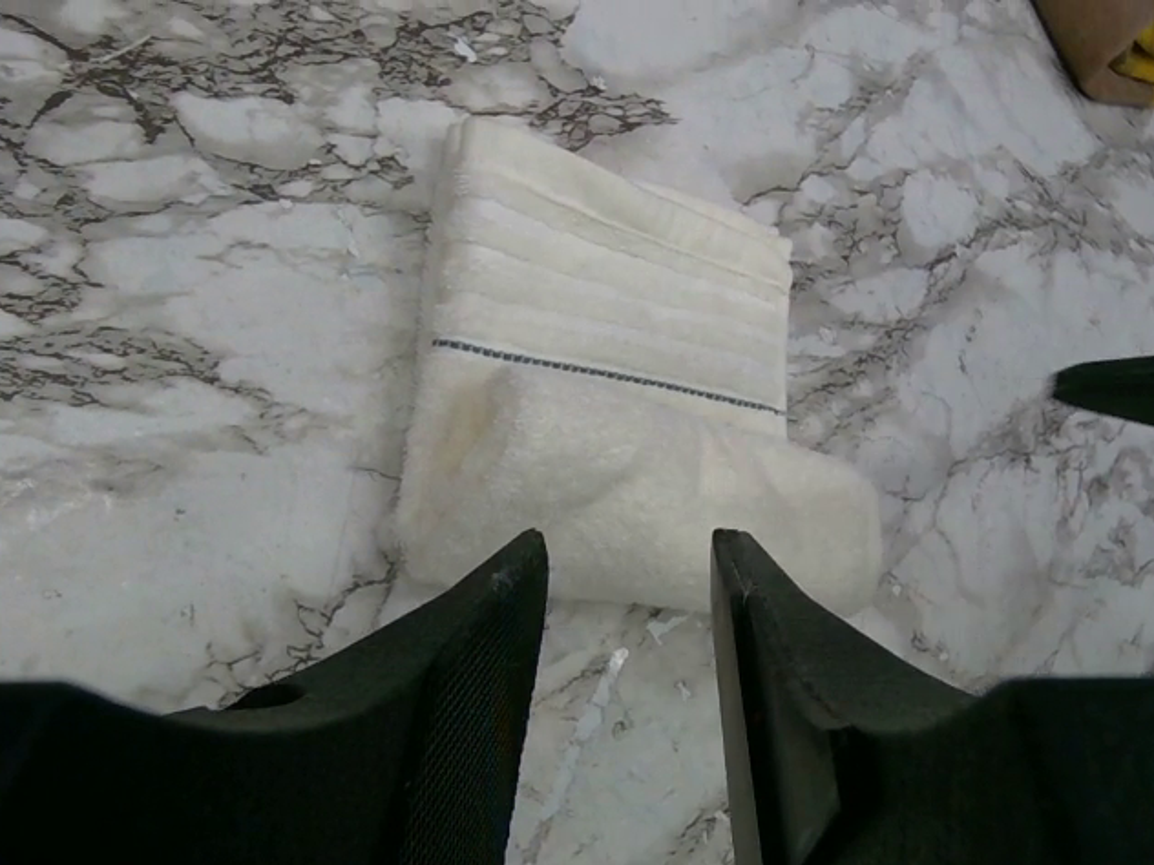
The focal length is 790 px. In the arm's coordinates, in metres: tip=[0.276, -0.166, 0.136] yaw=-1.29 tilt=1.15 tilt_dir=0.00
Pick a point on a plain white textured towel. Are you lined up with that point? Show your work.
Plain white textured towel: at (597, 433)
Going straight down, the gripper lands at: (425, 570)
Gap right in the picture ≈ 0.029 m
Gap up in the picture ≈ 0.037 m
Picture right, in the arm's axes = (cos(yaw), sin(yaw)) = (cos(-1.29), sin(-1.29)) = (0.277, -0.961)
Picture up, in the arm's axes = (-sin(yaw), cos(yaw)) = (0.961, 0.277)
Move = gap right × picture right + gap up × picture up = 0.029 × (0.277, -0.961) + 0.037 × (0.961, 0.277) = (0.044, -0.018) m
New position = tip + move = (0.276, -0.166) + (0.044, -0.018) = (0.320, -0.184) m
Length of the move = √(0.044² + (-0.018)²) = 0.048 m
Lined up (within 0.02 m)? 0.048 ≥ 0.02, so no
